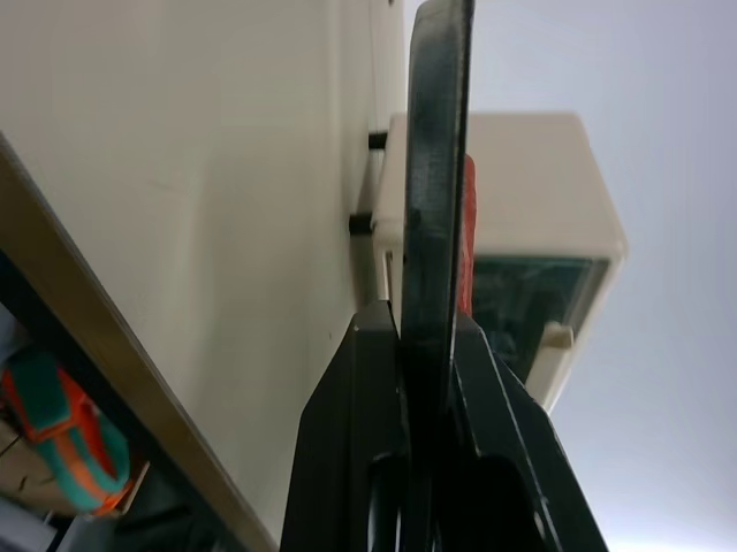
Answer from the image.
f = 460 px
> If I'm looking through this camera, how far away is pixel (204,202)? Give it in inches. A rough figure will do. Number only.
5
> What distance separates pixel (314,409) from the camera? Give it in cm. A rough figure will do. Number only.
7
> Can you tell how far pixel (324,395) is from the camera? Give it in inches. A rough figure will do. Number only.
3
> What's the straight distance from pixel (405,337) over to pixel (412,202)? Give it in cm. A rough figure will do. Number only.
2
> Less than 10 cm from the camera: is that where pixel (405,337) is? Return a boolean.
True
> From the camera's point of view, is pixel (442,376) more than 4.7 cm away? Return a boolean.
True
